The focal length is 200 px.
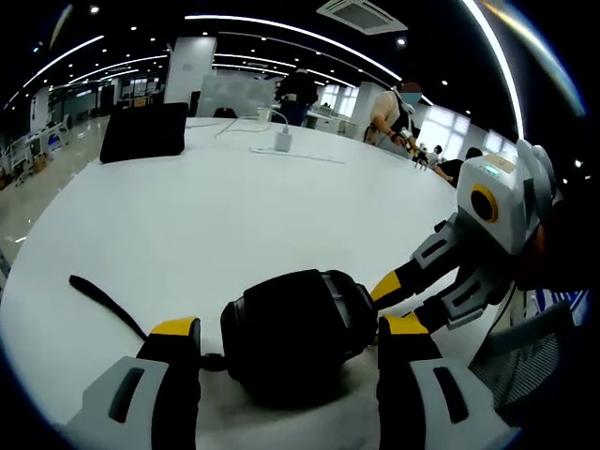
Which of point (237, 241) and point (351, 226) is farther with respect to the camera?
point (351, 226)

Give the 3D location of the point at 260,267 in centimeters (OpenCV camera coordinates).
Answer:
(-3.6, 3.9, 19.4)

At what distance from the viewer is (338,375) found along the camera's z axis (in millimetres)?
122

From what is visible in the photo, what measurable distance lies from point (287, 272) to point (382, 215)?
25.7 centimetres

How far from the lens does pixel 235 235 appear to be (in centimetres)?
22.1

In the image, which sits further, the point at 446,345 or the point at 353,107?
the point at 353,107

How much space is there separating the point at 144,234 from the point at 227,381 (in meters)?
0.178

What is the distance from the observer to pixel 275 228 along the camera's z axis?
25.1 cm

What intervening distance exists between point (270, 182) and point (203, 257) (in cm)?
21.2

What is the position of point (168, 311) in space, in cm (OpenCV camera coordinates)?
(-10.4, 6.7, 12.7)

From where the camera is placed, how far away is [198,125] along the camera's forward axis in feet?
2.187

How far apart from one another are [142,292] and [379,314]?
0.228 m

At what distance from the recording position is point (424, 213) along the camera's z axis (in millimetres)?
456

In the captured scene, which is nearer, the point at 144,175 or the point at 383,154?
the point at 144,175

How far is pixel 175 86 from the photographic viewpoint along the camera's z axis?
2.921 m

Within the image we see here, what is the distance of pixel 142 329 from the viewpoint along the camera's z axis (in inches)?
4.14

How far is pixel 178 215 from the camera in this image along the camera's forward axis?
0.731ft
